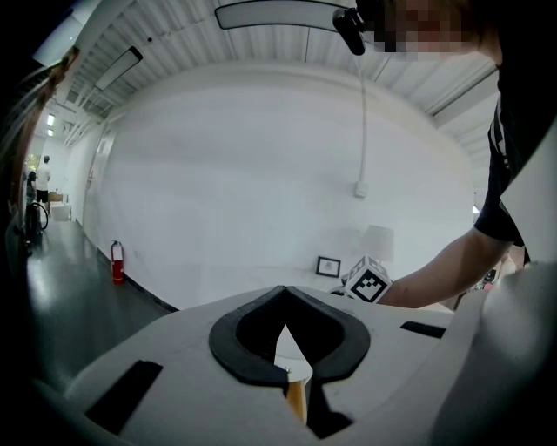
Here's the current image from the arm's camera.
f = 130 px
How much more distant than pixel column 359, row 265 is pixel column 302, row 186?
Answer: 55.9 centimeters.
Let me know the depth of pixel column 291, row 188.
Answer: 80.2 centimeters.
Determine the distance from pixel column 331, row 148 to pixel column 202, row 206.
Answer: 95.8 centimeters.
